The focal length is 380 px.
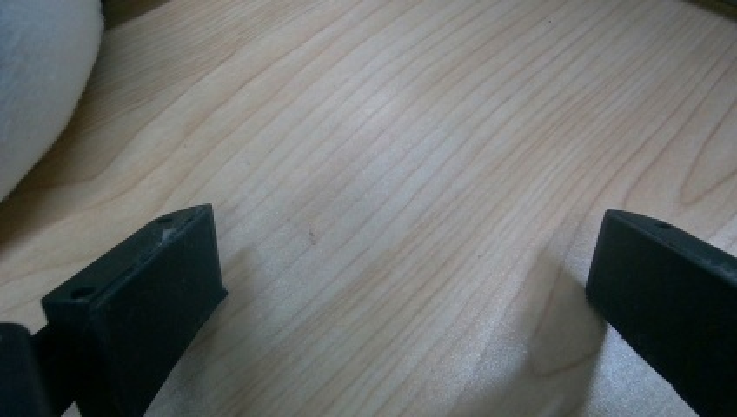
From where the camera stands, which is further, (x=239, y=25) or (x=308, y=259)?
(x=239, y=25)

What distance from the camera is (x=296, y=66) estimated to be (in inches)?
4.99

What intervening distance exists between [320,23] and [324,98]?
0.114ft

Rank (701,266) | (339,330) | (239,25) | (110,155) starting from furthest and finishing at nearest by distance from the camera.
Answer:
(239,25), (110,155), (339,330), (701,266)

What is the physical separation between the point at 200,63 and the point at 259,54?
20 mm

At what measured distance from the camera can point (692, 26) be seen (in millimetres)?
137

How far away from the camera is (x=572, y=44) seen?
0.13 meters

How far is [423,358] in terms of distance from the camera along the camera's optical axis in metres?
0.09

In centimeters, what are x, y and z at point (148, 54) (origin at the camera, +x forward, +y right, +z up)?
(12.9, -7.6, 5.3)

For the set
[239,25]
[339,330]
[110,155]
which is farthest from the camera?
[239,25]

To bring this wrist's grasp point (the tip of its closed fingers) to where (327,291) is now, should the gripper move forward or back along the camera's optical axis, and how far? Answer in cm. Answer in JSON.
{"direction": "back", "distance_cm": 1.8}

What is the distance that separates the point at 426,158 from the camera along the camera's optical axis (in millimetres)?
112

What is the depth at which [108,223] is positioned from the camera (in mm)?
103

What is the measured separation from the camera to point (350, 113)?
0.389 ft

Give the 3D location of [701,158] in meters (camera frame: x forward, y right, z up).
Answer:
(0.114, 0.101, 0.015)

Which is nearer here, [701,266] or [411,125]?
[701,266]

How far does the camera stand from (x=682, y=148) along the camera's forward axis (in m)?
0.12

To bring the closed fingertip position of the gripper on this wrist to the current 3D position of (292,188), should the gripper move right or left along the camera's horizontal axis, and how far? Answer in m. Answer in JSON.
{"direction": "left", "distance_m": 0.031}

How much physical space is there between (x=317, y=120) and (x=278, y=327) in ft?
0.20

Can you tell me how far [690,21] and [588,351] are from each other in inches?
5.15

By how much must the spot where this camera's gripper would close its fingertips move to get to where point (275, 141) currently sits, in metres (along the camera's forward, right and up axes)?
(0.001, -0.038, 0.028)

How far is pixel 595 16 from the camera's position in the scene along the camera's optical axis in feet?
0.45

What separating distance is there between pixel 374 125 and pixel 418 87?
21 mm

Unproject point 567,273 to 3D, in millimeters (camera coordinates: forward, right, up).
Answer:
(99, 52, -17)

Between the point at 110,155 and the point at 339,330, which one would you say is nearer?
the point at 339,330

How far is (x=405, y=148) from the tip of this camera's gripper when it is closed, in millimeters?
26

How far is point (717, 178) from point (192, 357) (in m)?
0.15
